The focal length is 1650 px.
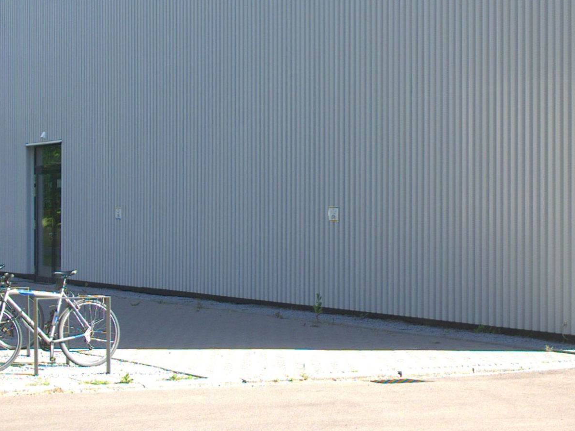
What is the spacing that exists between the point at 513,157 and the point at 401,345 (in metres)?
2.67

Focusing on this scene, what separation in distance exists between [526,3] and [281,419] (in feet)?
29.4

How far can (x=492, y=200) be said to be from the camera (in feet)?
67.1

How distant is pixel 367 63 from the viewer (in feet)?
76.2

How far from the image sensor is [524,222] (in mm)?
19888

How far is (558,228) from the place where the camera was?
19242mm

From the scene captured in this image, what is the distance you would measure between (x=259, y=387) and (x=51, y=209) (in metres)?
21.6

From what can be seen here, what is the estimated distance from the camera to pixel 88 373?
16179 millimetres

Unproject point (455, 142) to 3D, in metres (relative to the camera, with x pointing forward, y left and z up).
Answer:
(21.22, -2.16, 0.93)

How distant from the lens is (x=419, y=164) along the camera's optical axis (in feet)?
72.2

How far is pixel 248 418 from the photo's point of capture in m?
12.5

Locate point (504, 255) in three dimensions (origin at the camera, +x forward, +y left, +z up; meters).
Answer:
(20.21, -2.64, -0.49)

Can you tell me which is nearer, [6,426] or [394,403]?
[6,426]

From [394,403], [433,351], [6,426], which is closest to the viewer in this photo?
[6,426]

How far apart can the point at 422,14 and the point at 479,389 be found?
26.4 feet

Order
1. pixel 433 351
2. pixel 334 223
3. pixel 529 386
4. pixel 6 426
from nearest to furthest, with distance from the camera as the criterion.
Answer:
pixel 6 426 → pixel 529 386 → pixel 433 351 → pixel 334 223

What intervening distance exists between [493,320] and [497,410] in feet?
24.0

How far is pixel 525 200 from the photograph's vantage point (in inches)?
783

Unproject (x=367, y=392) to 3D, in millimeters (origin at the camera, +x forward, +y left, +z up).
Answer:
(14558, -707, -1553)

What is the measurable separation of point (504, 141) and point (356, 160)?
367 centimetres

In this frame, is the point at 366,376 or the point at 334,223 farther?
the point at 334,223

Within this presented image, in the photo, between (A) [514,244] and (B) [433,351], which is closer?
(B) [433,351]

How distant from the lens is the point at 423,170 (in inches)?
863
